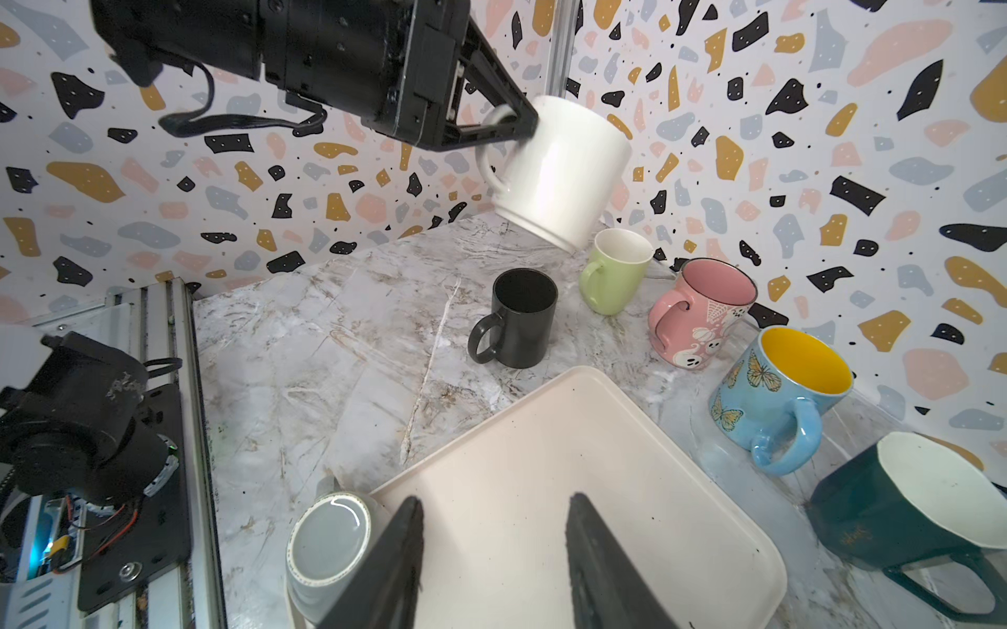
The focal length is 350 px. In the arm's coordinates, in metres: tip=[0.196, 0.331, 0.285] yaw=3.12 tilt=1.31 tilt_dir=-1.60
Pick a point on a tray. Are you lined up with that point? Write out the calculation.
Tray: at (575, 440)
Spot straight below the gripper: below the image
Gap right in the image ~ 0.105 m
Gap up in the image ~ 0.170 m
Image right, in the arm's axes = (cos(yaw), sin(yaw)) = (cos(3.12), sin(3.12)) = (-1.000, 0.022)
Image up, in the arm's axes = (-sin(yaw), cos(yaw)) = (-0.022, -1.000)
Move = gap right * image right + gap up * image up = 0.105 * (-1.000, 0.022) + 0.170 * (-0.022, -1.000) = (-0.109, -0.168) m
New position = tip + move = (0.196, 0.331) + (-0.109, -0.168) = (0.087, 0.163) m
Distance to move = sqrt((-0.109)**2 + (-0.168)**2) = 0.200 m
Lined up (within 0.02 m)? 0.200 >= 0.02, so no
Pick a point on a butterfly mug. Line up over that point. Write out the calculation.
Butterfly mug: at (760, 385)
Spot straight below the gripper: below the image
Gap right in the image ~ 0.282 m
Gap up in the image ~ 0.182 m
Image right, in the arm's axes = (cos(yaw), sin(yaw)) = (cos(3.12), sin(3.12)) = (-1.000, 0.022)
Image up, in the arm's axes = (-sin(yaw), cos(yaw)) = (-0.022, -1.000)
Move = gap right * image right + gap up * image up = 0.282 * (-1.000, 0.022) + 0.182 * (-0.022, -1.000) = (-0.286, -0.176) m
New position = tip + move = (0.196, 0.331) + (-0.286, -0.176) = (-0.090, 0.155) m
Distance to move = sqrt((-0.286)**2 + (-0.176)**2) = 0.336 m
Lined up already (within 0.02 m)? 0.336 >= 0.02, so no
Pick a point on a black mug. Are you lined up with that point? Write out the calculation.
Black mug: at (526, 293)
Spot straight below the gripper: below the image
Gap right in the image ~ 0.055 m
Gap up in the image ~ 0.330 m
Image right, in the arm's axes = (cos(yaw), sin(yaw)) = (cos(3.12), sin(3.12)) = (-1.000, 0.022)
Image up, in the arm's axes = (-sin(yaw), cos(yaw)) = (-0.022, -1.000)
Move = gap right * image right + gap up * image up = 0.055 * (-1.000, 0.022) + 0.330 * (-0.022, -1.000) = (-0.062, -0.329) m
New position = tip + move = (0.196, 0.331) + (-0.062, -0.329) = (0.134, 0.002) m
Distance to move = sqrt((-0.062)**2 + (-0.329)**2) = 0.335 m
Lined up (within 0.02 m)? 0.335 >= 0.02, so no
